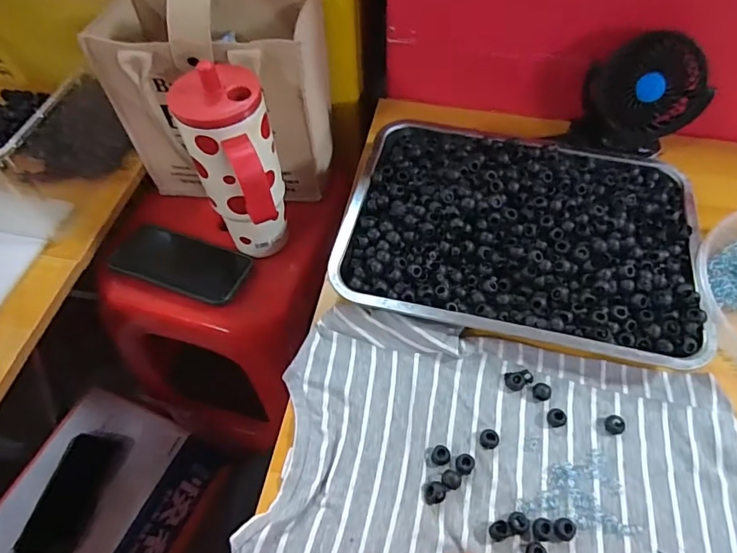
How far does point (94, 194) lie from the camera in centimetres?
65.5

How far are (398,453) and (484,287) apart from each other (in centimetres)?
17.5

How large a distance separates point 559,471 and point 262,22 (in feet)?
1.832

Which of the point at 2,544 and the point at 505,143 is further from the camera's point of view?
the point at 2,544

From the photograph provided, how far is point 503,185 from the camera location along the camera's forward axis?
48.5 centimetres

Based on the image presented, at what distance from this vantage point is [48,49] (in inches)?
30.25

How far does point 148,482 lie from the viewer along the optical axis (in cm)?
71.8

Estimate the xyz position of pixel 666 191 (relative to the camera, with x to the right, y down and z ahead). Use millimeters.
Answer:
(311, -88, 498)

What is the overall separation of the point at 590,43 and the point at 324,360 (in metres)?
0.458

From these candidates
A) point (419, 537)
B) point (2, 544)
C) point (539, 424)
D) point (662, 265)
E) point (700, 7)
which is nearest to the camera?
point (419, 537)

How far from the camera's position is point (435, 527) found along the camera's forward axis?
1.213 feet

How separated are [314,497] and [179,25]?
1.463ft

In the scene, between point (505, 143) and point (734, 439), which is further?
point (505, 143)

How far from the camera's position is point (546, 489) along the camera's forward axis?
38.1 cm

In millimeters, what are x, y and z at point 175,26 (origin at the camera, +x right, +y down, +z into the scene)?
(-184, -240, 477)

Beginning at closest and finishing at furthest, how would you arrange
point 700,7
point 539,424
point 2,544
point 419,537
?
point 419,537
point 539,424
point 700,7
point 2,544

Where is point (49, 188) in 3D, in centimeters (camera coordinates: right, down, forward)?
(-40.9, -11.4, 64.4)

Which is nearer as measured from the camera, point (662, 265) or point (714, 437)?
point (714, 437)

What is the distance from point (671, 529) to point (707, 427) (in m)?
0.091

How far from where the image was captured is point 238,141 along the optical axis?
460 millimetres

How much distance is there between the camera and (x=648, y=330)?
420 mm

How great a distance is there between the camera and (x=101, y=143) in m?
0.691

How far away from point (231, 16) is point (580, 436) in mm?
577
